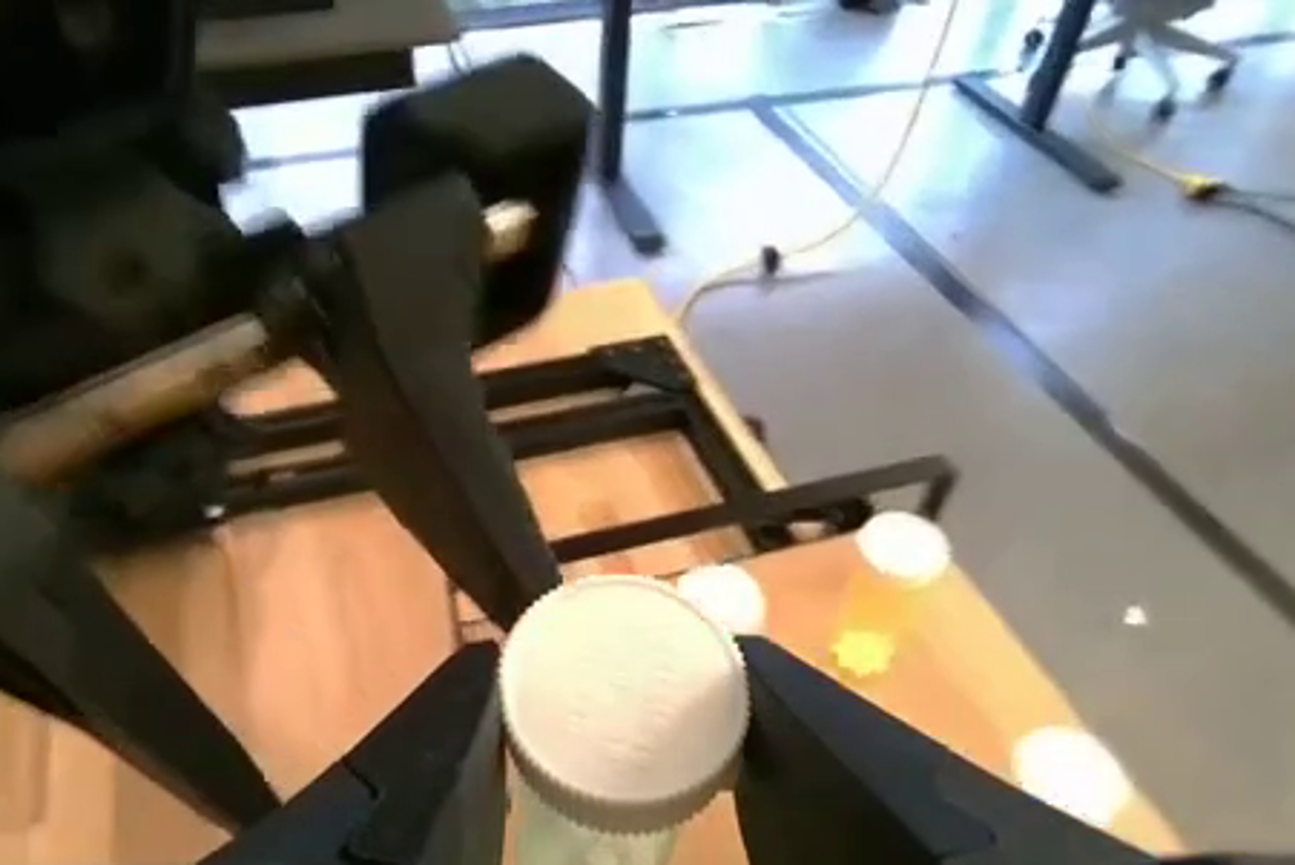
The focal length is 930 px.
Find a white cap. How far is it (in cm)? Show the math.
Location: (621, 671)
Edge pixels: (624, 576), (624, 831)
Size in pixels = 831 - 576 = 255 px
True size ≈ 2.7 cm
Depth = focal length × true size / size in pixels = 930 × 2.7 / 255 = 9.8 cm
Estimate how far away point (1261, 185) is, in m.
2.622
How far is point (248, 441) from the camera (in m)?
0.603
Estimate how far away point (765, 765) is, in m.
0.087
